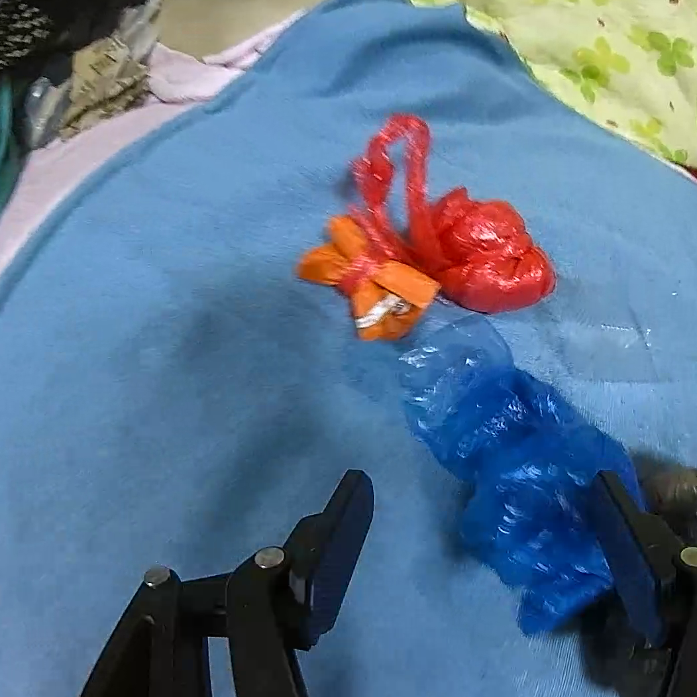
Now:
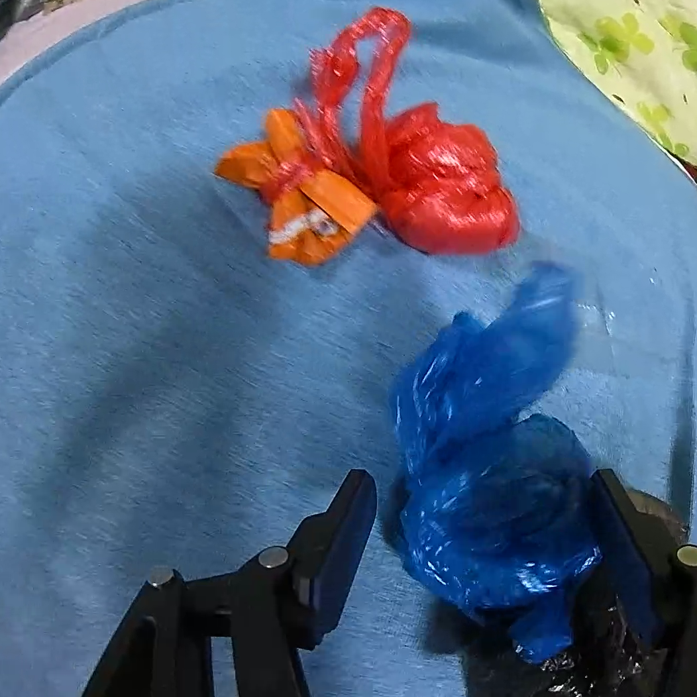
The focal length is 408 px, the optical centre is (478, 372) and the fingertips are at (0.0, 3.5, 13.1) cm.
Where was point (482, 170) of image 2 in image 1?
[515, 237]
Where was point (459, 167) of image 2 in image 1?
[497, 239]
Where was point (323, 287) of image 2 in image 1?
[410, 356]
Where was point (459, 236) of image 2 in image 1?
[509, 295]
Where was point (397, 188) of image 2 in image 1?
[451, 266]
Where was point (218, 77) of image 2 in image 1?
[268, 190]
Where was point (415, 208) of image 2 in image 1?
[469, 279]
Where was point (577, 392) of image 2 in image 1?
[630, 402]
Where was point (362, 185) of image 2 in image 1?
[420, 267]
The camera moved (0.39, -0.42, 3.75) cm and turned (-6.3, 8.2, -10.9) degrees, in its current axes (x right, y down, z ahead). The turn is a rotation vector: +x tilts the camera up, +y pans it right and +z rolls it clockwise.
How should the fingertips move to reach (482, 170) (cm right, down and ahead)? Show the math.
In image 1: (515, 237)
Lens distortion: too large to triangulate
Depth by eye ≈ 15.7 cm
Right of the camera ≈ 0.1 cm
Down from the camera ≈ -8.5 cm
Offset = (right, down, depth) - fingertips = (0.1, -8.5, 15.7) - (0.0, 3.5, 13.1) = (0.1, -12.0, 2.6) cm
If I closed now, would that point be between the fingertips? no
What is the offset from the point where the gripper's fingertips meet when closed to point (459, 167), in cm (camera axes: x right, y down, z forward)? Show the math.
In image 1: (497, 239)
Lens distortion: too large to triangulate
Depth by eye ≈ 15.3 cm
Right of the camera ≈ -0.8 cm
Down from the camera ≈ -8.5 cm
Offset = (right, down, depth) - fingertips = (-0.8, -8.5, 15.3) - (0.0, 3.5, 13.1) = (-0.8, -12.0, 2.2) cm
If I closed now, would that point be between the fingertips? no
